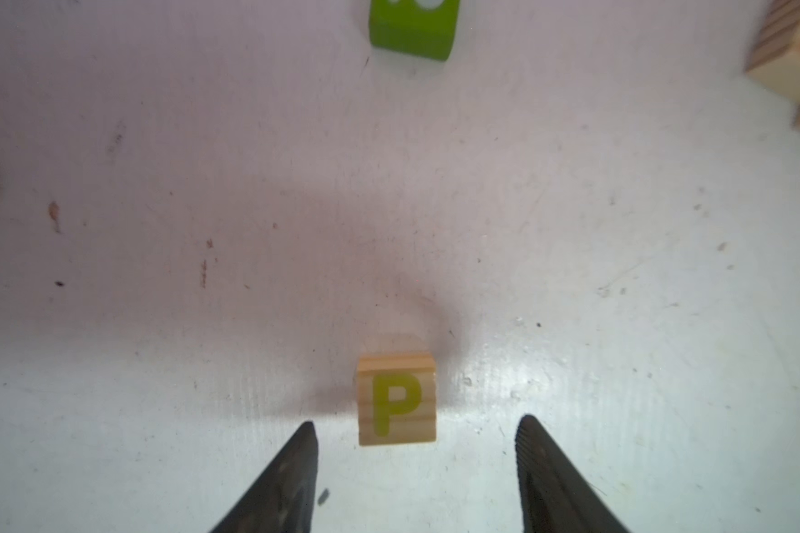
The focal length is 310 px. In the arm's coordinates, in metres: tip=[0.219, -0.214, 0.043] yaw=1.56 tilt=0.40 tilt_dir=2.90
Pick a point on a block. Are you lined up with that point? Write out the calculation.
Block: pixel (395, 379)
Where the gripper would land: (399, 407)
Error right in the image ~ -0.001 m
Error up in the image ~ 0.011 m
Image right, in the arm's axes = (cos(yaw), sin(yaw)) = (cos(1.56), sin(1.56)) = (0.011, 1.000)
Image up, in the arm's axes = (-sin(yaw), cos(yaw)) = (-1.000, 0.011)
Move = error right * image right + error up * image up = -0.001 * (0.011, 1.000) + 0.011 * (-1.000, 0.011) = (-0.011, -0.001) m
New position = tip + move = (0.219, -0.214) + (-0.011, -0.001) = (0.208, -0.215) m
Distance to move = sqrt((-0.011)**2 + (-0.001)**2) = 0.011 m
Lined up (within 0.02 m)? 0.011 < 0.02, so yes
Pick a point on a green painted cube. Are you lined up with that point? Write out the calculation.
Green painted cube: pixel (413, 29)
Where the gripper would land: (399, 407)
Error right in the image ~ 0.006 m
Error up in the image ~ 0.124 m
Image right, in the arm's axes = (cos(yaw), sin(yaw)) = (cos(1.56), sin(1.56)) = (0.011, 1.000)
Image up, in the arm's axes = (-sin(yaw), cos(yaw)) = (-1.000, 0.011)
Move = error right * image right + error up * image up = 0.006 * (0.011, 1.000) + 0.124 * (-1.000, 0.011) = (-0.124, 0.007) m
New position = tip + move = (0.219, -0.214) + (-0.124, 0.007) = (0.095, -0.207) m
Distance to move = sqrt((-0.124)**2 + 0.007**2) = 0.124 m
Lined up (within 0.02 m)? 0.124 >= 0.02, so no
